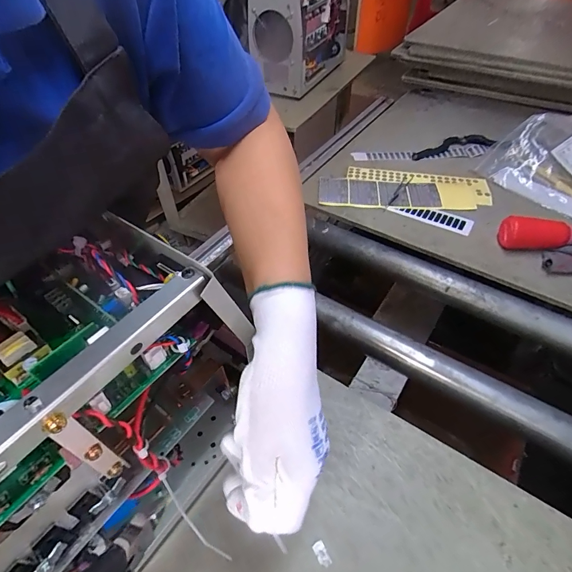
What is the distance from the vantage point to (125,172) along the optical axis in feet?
0.78

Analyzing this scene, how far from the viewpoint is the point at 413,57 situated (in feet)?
2.83

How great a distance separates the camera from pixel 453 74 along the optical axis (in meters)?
0.82

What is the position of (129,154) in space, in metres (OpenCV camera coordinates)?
(-0.100, -0.084, 0.234)

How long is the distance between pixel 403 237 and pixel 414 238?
0.02 meters

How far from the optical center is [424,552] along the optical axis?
326 mm

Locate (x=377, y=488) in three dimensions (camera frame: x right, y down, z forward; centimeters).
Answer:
(9.0, 19.9, 35.9)

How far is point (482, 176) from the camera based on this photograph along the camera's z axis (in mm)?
697

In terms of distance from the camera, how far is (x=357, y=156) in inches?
29.99

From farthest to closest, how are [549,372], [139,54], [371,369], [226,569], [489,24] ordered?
1. [549,372]
2. [489,24]
3. [371,369]
4. [226,569]
5. [139,54]

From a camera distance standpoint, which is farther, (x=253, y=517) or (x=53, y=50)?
(x=253, y=517)

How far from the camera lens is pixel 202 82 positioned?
0.26 metres

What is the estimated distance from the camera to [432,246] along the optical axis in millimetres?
581

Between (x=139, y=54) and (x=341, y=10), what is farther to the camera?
(x=341, y=10)

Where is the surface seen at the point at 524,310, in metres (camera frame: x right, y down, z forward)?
(0.339, 0.035, 0.519)

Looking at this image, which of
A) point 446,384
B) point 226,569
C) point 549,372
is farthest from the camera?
point 549,372

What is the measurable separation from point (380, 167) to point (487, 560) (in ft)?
2.08

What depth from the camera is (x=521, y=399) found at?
1.411 feet

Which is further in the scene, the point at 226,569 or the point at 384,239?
the point at 384,239

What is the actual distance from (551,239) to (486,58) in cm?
48.7

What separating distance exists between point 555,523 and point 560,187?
1.884ft

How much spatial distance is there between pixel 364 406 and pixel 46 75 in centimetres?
39.5

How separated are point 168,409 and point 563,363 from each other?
1.11m
